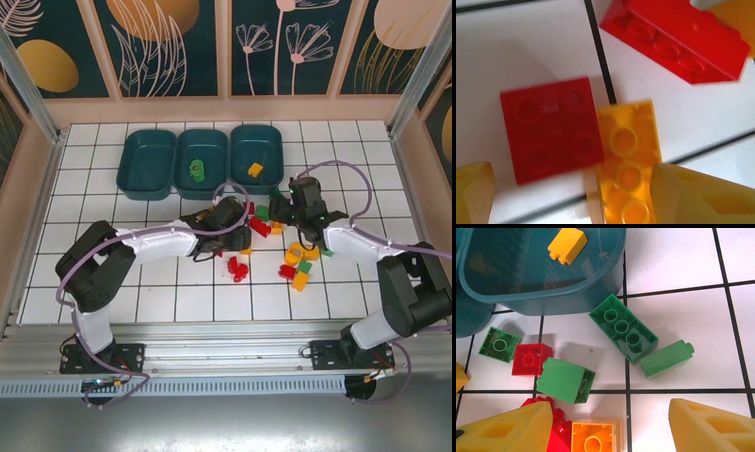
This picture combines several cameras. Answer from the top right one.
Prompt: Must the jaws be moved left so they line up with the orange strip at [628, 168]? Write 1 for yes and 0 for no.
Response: 0

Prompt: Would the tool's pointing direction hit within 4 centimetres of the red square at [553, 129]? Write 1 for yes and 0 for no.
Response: 1

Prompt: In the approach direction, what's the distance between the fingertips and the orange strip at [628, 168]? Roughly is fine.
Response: 2 centimetres

